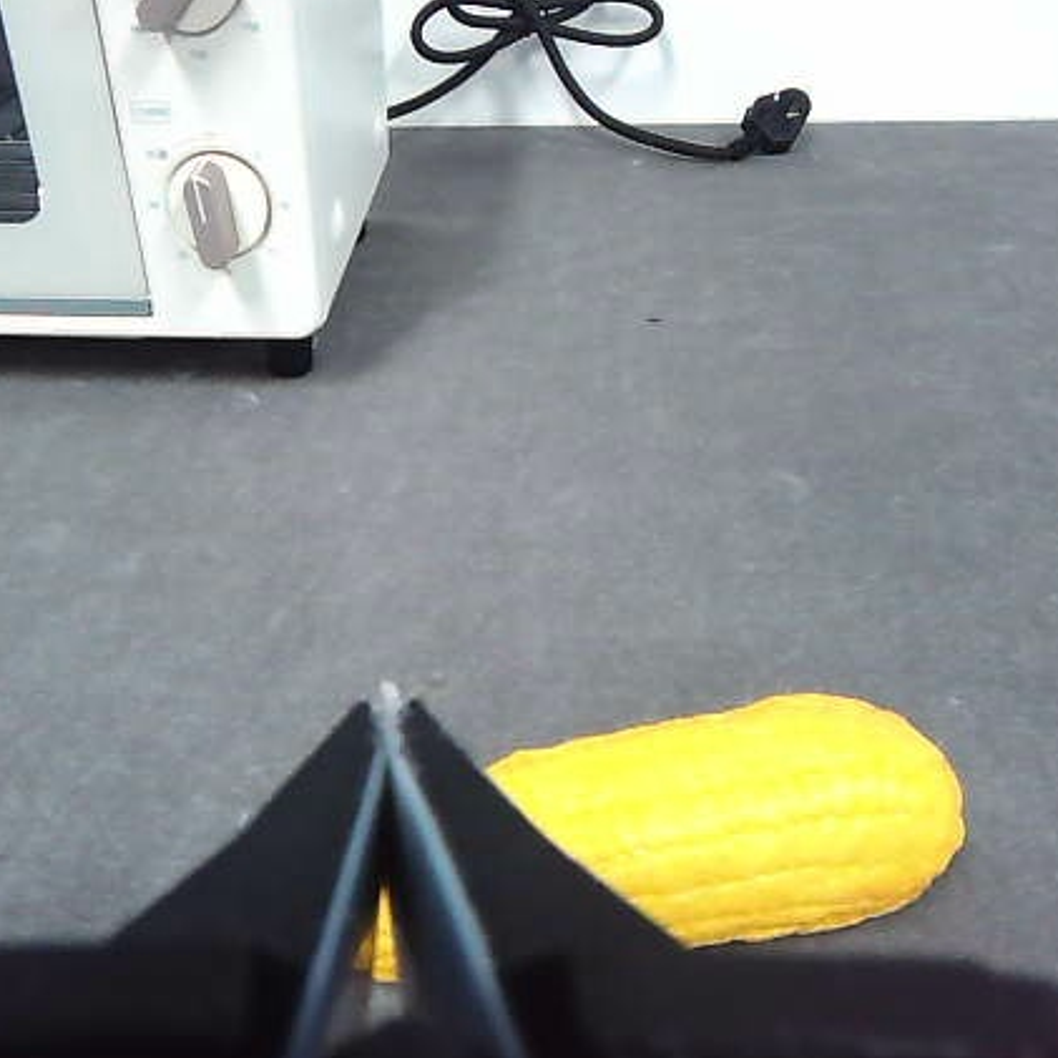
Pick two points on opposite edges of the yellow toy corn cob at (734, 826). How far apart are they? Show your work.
Physical span ≈ 4.4 cm
Endpoints: (711, 714), (758, 940)
Span in pixels = √((758 − 711)² + (940 − 714)²) = 231 px
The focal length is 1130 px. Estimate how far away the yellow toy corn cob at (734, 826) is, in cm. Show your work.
Distance from the camera = focal length × physical span / span in pixels = 1130 × 4.4 / 231 = 21.5 cm
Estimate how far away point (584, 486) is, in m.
0.382
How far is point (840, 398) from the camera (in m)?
0.425
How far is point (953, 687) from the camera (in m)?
0.299
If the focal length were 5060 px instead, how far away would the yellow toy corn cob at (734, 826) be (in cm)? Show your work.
Distance from the camera = focal length × physical span / span in pixels = 5060 × 4.4 / 231 = 96.4 cm
